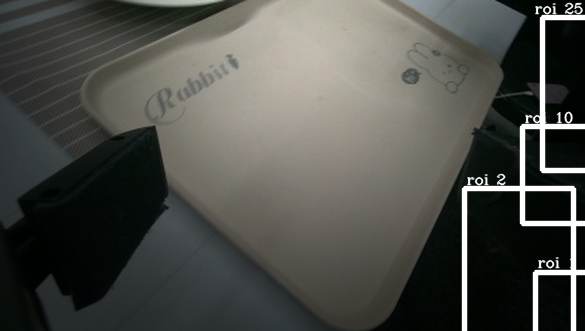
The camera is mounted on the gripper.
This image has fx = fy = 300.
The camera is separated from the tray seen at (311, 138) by 249 millimeters.
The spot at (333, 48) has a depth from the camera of 322 millimeters.
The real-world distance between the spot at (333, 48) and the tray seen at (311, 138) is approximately 129 millimeters.
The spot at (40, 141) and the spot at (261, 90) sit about 164 millimeters from each other.
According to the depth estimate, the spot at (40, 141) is 199 millimeters from the camera.
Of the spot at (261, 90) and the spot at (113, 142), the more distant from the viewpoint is the spot at (261, 90).
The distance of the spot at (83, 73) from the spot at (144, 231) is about 221 millimeters.
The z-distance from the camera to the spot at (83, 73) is 235 millimeters.
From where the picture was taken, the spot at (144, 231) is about 78 millimeters away.
